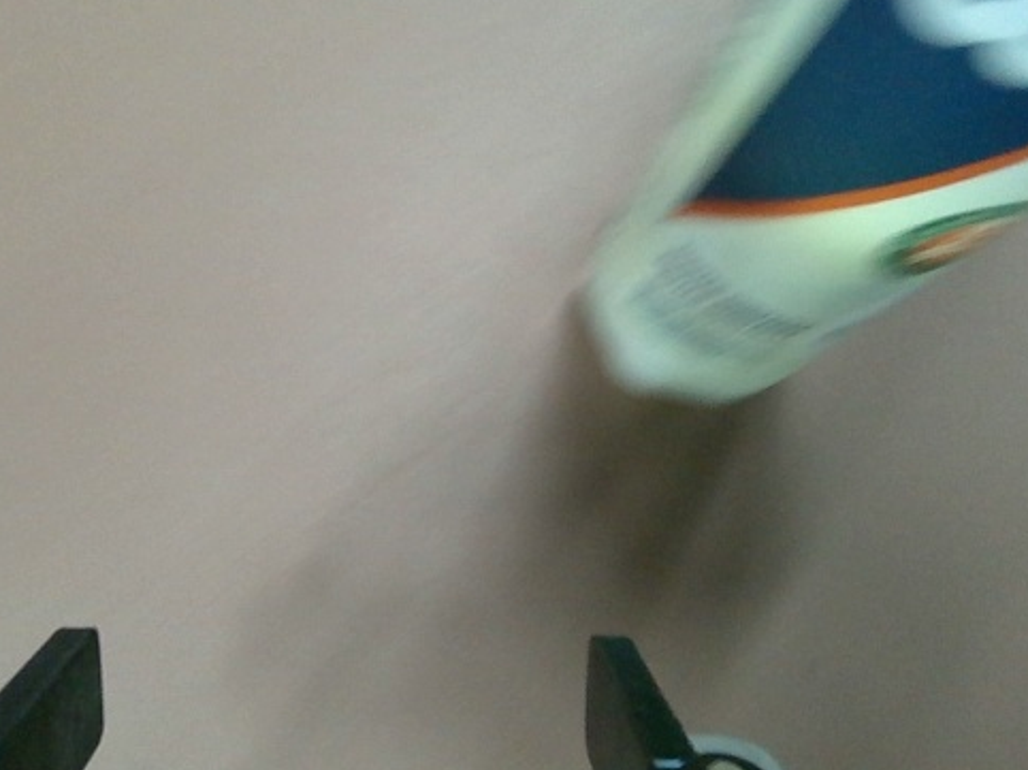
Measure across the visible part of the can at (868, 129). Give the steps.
Actual size ≈ 6.9 cm
Edge pixels: (730, 44), (1014, 220)
Size in pixels = sqrt((1014 - 730)^2 + (220 - 44)^2) = 334 px
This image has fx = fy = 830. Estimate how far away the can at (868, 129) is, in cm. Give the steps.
Depth = focal length * actual size / size in pixels = 830 * 6.9 / 334 = 17.1 cm
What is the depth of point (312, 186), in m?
0.291
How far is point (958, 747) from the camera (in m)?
0.242
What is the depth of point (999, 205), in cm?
15.5
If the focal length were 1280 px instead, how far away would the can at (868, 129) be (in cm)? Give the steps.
Depth = focal length * actual size / size in pixels = 1280 * 6.9 / 334 = 26.4 cm
